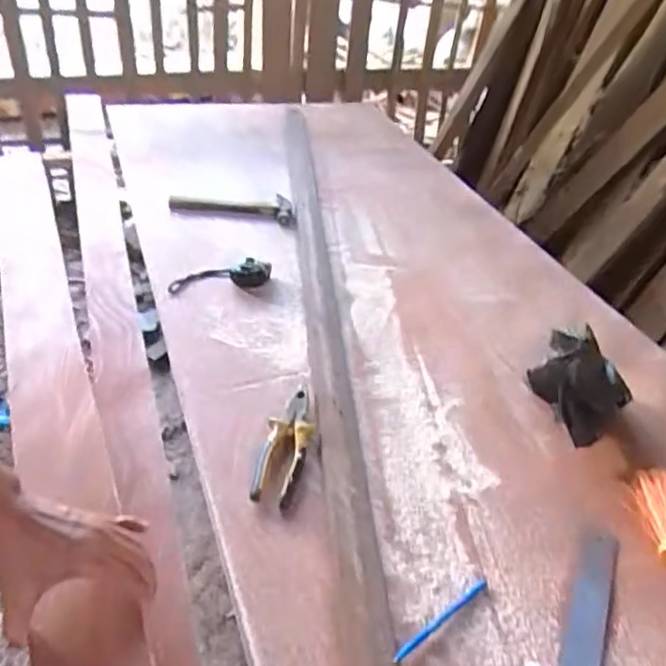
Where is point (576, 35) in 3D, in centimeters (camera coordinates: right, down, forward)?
(73.8, -90.3, 182.8)

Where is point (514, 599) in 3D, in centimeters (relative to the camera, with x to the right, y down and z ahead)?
(19.8, 29.2, 65.9)

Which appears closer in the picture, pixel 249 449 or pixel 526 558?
pixel 526 558

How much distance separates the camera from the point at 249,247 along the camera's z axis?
125.4cm

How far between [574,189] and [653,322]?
19.85 inches

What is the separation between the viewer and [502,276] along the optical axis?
1.19m

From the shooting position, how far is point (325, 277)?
1.15 metres

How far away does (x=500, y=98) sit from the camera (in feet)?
7.44

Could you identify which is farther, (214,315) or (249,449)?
(214,315)

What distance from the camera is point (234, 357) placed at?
0.94 m

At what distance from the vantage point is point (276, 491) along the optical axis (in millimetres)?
732

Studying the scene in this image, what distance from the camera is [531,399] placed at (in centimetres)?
94.0

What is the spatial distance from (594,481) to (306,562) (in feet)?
1.28

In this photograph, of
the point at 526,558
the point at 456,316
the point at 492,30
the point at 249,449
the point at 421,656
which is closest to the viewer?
the point at 421,656

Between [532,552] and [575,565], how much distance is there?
0.05 m

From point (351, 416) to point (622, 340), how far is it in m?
0.52

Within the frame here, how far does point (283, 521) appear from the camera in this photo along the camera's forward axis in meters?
0.71

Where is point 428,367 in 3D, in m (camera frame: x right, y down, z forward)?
(0.152, 0.055, 0.961)

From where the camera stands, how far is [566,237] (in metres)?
2.07

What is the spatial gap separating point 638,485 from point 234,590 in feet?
1.71

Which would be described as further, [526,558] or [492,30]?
[492,30]

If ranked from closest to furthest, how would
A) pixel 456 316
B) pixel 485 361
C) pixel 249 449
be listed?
pixel 249 449 < pixel 485 361 < pixel 456 316

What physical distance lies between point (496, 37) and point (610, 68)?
59.9cm
